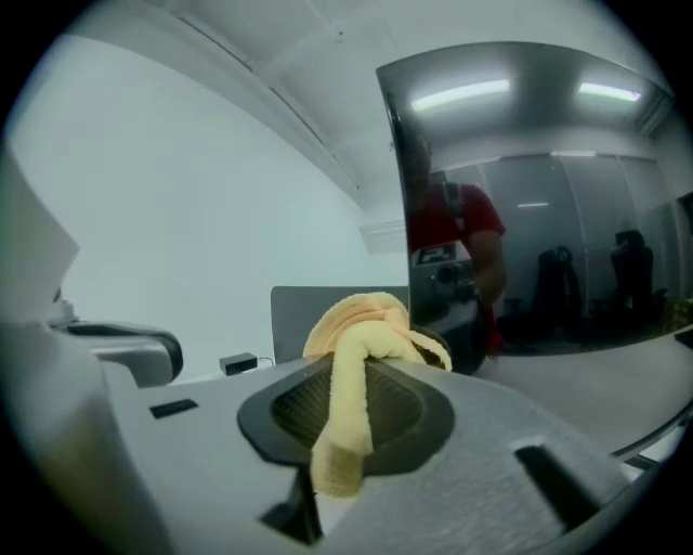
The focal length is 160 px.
the surface at (x=266, y=353) depth from viewpoint	106 centimetres
camera-nearest of the surface at (x=224, y=340) and the surface at (x=381, y=205)	the surface at (x=224, y=340)
farther of the surface at (x=259, y=234) and the surface at (x=357, y=132)	the surface at (x=357, y=132)
depth gap the surface at (x=324, y=143) vs the surface at (x=203, y=330)	166 centimetres
the surface at (x=324, y=143)–the surface at (x=357, y=132) distance	60 centimetres
